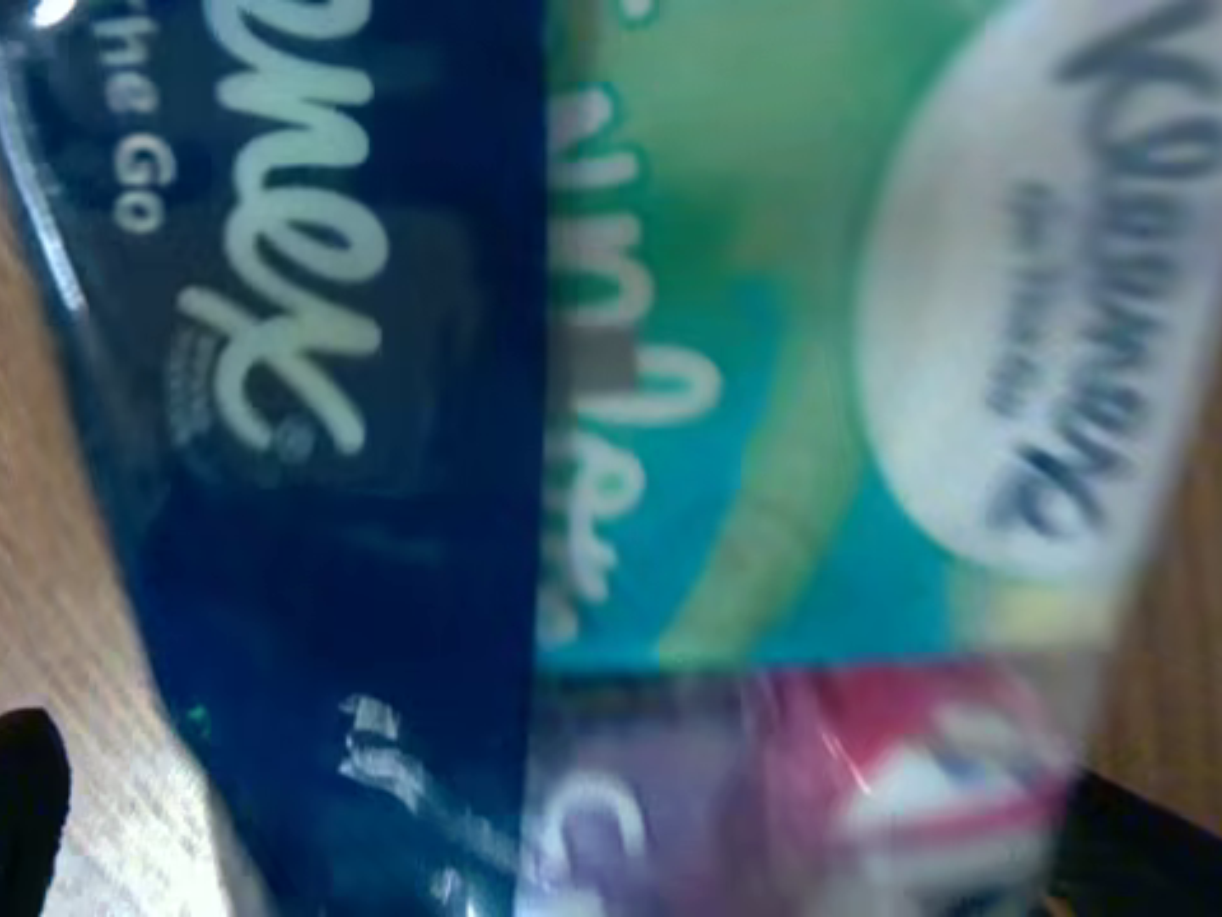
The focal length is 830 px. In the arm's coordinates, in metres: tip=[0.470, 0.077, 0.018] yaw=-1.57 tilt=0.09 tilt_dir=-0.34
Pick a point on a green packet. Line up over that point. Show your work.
Green packet: at (907, 199)
Going straight down, the gripper lands at: (488, 645)
Gap right in the picture ≈ 0.049 m
Gap up in the picture ≈ 0.061 m
Picture right, in the arm's axes = (cos(yaw), sin(yaw)) = (cos(-1.57), sin(-1.57)) = (0.001, -1.000)
Picture up, in the arm's axes = (-sin(yaw), cos(yaw)) = (1.000, 0.001)
Move = gap right × picture right + gap up × picture up = 0.049 × (0.001, -1.000) + 0.061 × (1.000, 0.001) = (0.061, -0.049) m
New position = tip + move = (0.470, 0.077) + (0.061, -0.049) = (0.531, 0.028) m
Distance to move = √(0.061² + (-0.049)²) = 0.078 m
Lined up before the move (within 0.02 m)? 0.078 ≥ 0.02, so no
